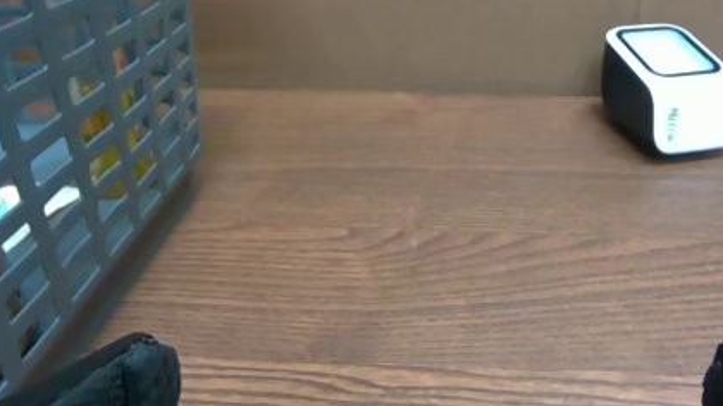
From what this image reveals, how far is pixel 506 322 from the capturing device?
0.324m

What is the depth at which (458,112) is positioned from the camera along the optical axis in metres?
0.567

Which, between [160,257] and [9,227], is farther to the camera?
[160,257]

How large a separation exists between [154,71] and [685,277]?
36.6 cm

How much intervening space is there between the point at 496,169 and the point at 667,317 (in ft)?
0.634

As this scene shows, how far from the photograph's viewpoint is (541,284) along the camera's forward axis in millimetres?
348

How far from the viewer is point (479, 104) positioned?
0.585 meters

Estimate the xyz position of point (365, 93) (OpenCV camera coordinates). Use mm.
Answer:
(6, -122, 624)

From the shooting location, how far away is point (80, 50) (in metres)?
0.272

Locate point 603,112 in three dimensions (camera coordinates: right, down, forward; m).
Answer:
(0.250, -0.093, 0.547)

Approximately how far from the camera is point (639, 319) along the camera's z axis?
1.039 feet

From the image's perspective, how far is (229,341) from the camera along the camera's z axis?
0.332m

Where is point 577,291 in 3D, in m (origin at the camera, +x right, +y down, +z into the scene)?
(0.136, 0.056, 0.340)

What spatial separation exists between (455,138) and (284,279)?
0.750 ft

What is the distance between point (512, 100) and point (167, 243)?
1.210ft

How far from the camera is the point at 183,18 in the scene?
386 millimetres

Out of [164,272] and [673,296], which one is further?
[164,272]

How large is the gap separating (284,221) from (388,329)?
135mm

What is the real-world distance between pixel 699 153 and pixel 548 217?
0.184m

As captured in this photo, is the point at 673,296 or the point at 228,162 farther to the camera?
the point at 228,162

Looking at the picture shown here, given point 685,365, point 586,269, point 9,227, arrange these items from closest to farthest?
1. point 9,227
2. point 685,365
3. point 586,269

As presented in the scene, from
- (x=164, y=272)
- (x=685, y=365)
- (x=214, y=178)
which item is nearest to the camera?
(x=685, y=365)

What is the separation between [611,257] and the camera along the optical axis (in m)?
0.364
